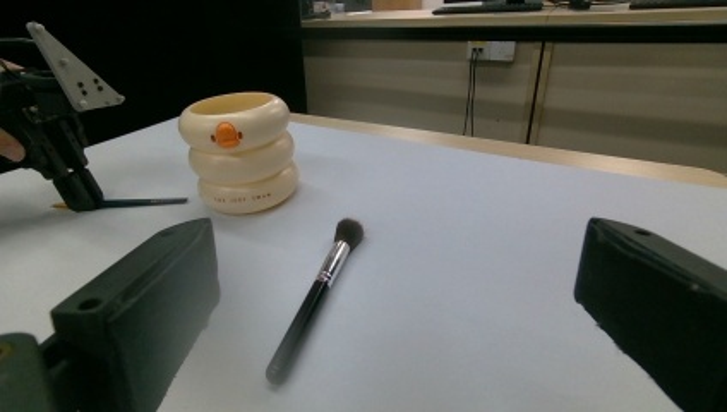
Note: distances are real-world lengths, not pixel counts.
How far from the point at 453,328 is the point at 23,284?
33.2 centimetres

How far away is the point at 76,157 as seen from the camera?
38.3 centimetres

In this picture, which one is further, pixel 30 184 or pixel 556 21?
pixel 556 21

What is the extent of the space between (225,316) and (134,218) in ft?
0.63

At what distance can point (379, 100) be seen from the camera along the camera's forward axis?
173.6 cm

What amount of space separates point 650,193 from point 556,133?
1236 mm

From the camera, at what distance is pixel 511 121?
150.4cm

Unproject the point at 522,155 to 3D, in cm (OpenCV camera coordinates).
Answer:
(21.3, -6.7, 49.8)

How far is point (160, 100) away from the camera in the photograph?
3.414 ft

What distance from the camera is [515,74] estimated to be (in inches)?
55.77

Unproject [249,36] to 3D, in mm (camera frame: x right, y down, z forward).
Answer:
(-387, -571, 1260)

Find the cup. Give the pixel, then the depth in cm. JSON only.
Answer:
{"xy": [239, 150], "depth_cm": 32.4}

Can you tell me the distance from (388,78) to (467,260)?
4.949 feet

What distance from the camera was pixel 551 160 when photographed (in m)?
0.48

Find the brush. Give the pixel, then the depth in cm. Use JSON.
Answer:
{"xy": [318, 290], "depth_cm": 25.4}

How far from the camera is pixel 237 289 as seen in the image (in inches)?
10.76

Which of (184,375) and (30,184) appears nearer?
(184,375)

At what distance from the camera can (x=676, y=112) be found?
124.5 centimetres

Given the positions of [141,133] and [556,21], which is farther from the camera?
[556,21]
